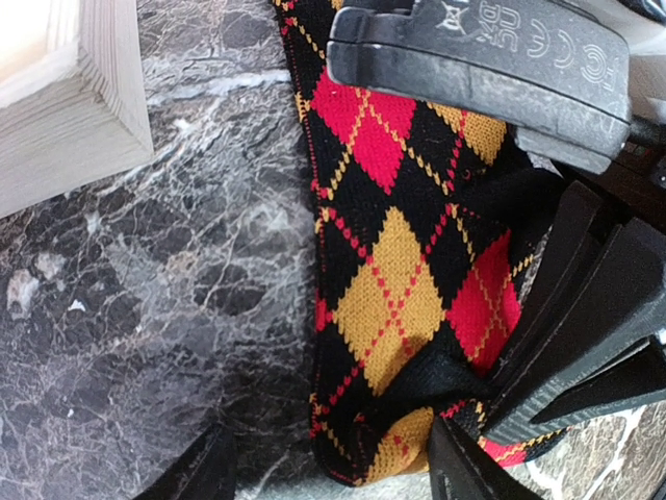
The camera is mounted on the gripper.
What's the camera depth reading for point [526, 348]?
Answer:
0.091 meters.
Is point [209, 465] nearer the camera than point [212, 414], or is it the reverse?
Answer:
Point [209, 465].
Please tell me whether point [487, 215] or point [558, 280] is farther from the camera.
Answer:
Point [487, 215].
